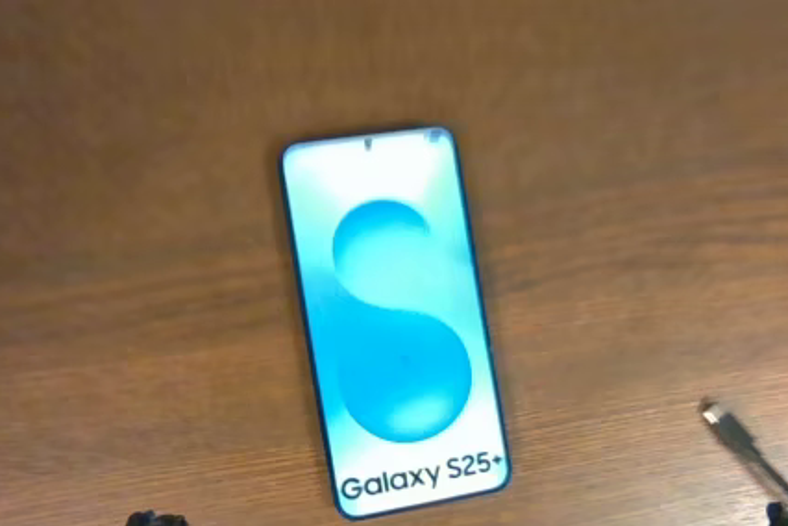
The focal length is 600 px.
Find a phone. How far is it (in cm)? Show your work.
Location: (406, 388)
Opposite edges: (364, 135), (425, 504)
Span in pixels = √((425 − 364)² + (504 − 135)²) = 374 px
True span ≈ 15.8 cm
Depth = focal length × true span / span in pixels = 600 × 15.8 / 374 = 25.3 cm
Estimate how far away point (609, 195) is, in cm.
27.9
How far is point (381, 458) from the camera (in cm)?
25.1
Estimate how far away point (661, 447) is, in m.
0.28
